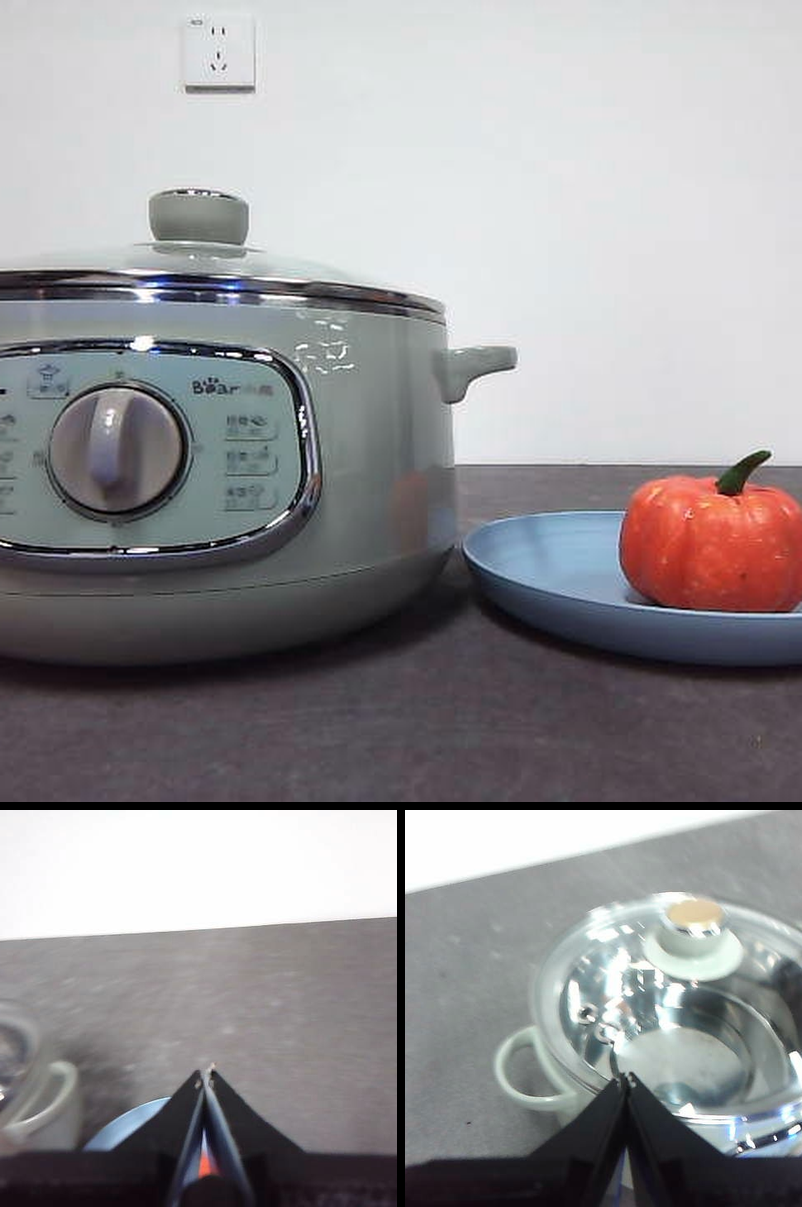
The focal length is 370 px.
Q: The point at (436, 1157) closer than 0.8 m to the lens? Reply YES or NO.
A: YES
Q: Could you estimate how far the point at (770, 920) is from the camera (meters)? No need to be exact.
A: 0.34
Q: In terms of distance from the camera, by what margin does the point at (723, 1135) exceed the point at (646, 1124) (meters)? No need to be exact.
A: 0.12
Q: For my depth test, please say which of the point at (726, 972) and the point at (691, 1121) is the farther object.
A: point at (726, 972)
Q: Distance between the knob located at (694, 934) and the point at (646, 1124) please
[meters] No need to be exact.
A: 0.17
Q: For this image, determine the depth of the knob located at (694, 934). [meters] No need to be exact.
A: 0.23
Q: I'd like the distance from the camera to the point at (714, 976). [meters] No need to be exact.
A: 0.24
